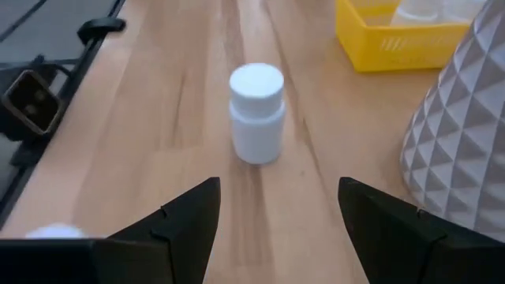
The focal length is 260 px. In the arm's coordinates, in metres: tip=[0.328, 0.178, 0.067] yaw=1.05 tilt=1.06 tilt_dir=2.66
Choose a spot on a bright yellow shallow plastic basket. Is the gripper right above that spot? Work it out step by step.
Bright yellow shallow plastic basket: pixel (384, 47)
Spot straight below the gripper: (277, 247)
Gap right in the picture ~ 0.117 m
Gap up in the picture ~ 0.182 m
Picture right, in the arm's axes = (cos(yaw), sin(yaw)) = (cos(1.05), sin(1.05)) = (0.498, 0.867)
Picture up, in the arm's axes = (-sin(yaw), cos(yaw)) = (-0.867, 0.498)
Move = gap right * picture right + gap up * picture up = 0.117 * (0.498, 0.867) + 0.182 * (-0.867, 0.498) = (-0.100, 0.192) m
New position = tip + move = (0.328, 0.178) + (-0.100, 0.192) = (0.228, 0.370) m
Distance to move = sqrt((-0.100)**2 + 0.192**2) = 0.216 m
Lined up (within 0.02 m)? 0.216 >= 0.02, so no
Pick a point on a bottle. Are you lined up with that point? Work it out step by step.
Bottle: pixel (256, 79)
Spot straight below the gripper: (277, 247)
Gap right in the picture ~ -0.009 m
Gap up in the picture ~ 0.087 m
Picture right, in the arm's axes = (cos(yaw), sin(yaw)) = (cos(1.05), sin(1.05)) = (0.498, 0.867)
Picture up, in the arm's axes = (-sin(yaw), cos(yaw)) = (-0.867, 0.498)
Move = gap right * picture right + gap up * picture up = -0.009 * (0.498, 0.867) + 0.087 * (-0.867, 0.498) = (-0.080, 0.036) m
New position = tip + move = (0.328, 0.178) + (-0.080, 0.036) = (0.248, 0.214) m
Distance to move = sqrt((-0.080)**2 + 0.036**2) = 0.088 m
Lined up (within 0.02 m)? 0.088 >= 0.02, so no
